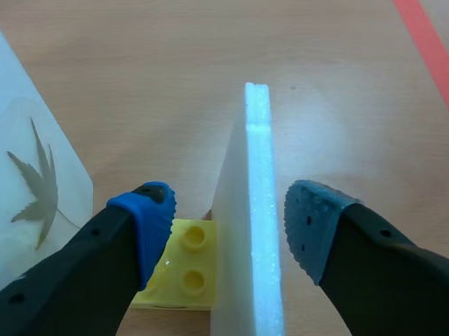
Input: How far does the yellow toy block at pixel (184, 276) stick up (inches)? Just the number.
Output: 0.7
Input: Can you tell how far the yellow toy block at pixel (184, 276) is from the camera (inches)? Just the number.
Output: 5.0
